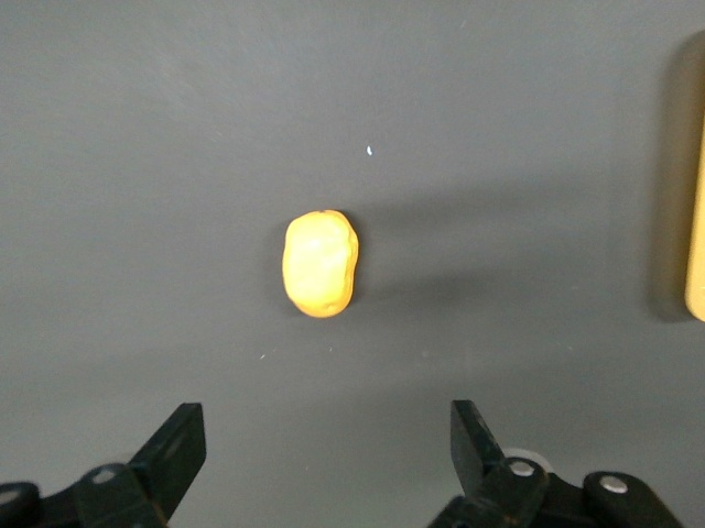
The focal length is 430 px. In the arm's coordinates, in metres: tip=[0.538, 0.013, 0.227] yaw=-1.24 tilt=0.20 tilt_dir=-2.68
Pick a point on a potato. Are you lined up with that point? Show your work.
Potato: pixel (322, 265)
Going straight down, the gripper lands at: (336, 278)
Offset right in the picture ≈ -0.011 m
Offset up in the picture ≈ 0.011 m
Picture right, in the arm's axes = (cos(yaw), sin(yaw)) = (cos(-1.24), sin(-1.24)) = (0.325, -0.946)
Picture up, in the arm's axes = (-sin(yaw), cos(yaw)) = (0.946, 0.325)
Move = offset right × picture right + offset up × picture up = -0.011 × (0.325, -0.946) + 0.011 × (0.946, 0.325) = (0.007, 0.014) m
Target = tip + move = (0.538, 0.013) + (0.007, 0.014) = (0.545, 0.027) m
Distance to move = √(0.007² + 0.014²) = 0.016 m
Lined up (within 0.02 m)? 0.016 < 0.02, so yes
